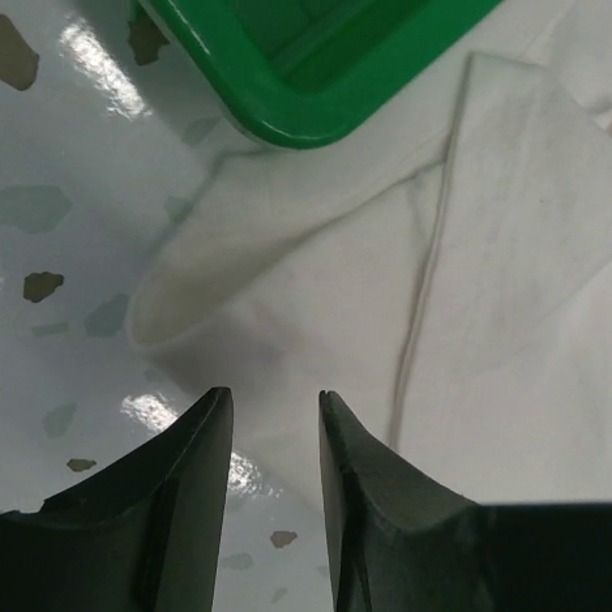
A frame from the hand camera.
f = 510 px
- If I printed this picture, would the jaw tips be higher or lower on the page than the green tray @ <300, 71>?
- Lower
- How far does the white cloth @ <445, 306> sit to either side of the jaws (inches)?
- 2.5in to the right
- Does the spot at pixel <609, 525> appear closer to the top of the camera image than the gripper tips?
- No
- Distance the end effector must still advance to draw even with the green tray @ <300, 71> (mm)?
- 45mm
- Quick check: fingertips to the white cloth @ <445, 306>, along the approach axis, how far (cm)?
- 5.5cm
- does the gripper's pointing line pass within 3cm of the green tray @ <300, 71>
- No
